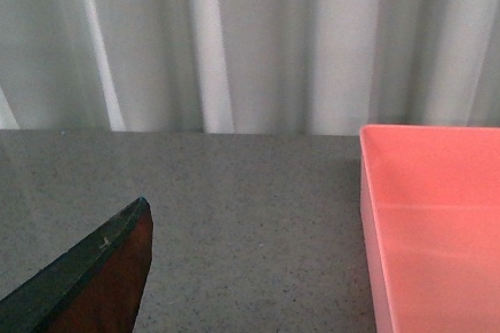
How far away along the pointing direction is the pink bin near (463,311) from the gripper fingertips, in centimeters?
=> 18.9 cm.
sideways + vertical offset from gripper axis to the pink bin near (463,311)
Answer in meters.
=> 0.144 m right, 0.292 m down.
